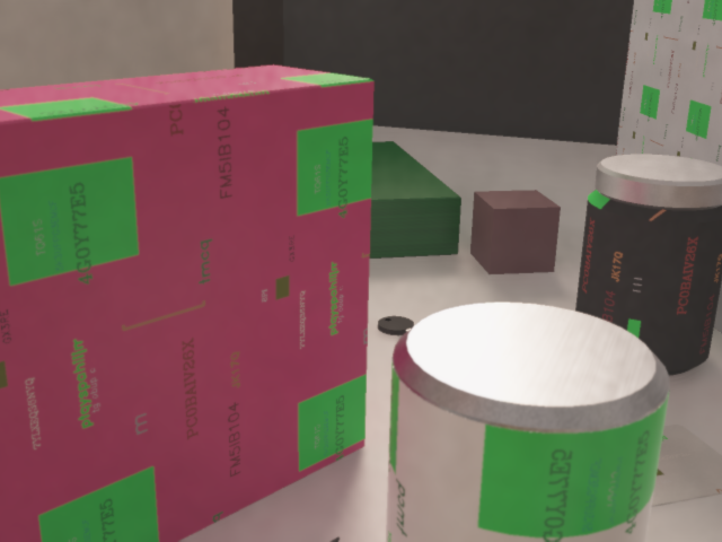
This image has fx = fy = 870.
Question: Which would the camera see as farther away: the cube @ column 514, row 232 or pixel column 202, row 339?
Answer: The cube @ column 514, row 232, it's more distant.

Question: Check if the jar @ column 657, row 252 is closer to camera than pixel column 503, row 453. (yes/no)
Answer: no

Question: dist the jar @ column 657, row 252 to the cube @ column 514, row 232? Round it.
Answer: Roughly 0.17 metres in a straight line.

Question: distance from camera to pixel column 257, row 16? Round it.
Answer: 1.45 metres from the camera.

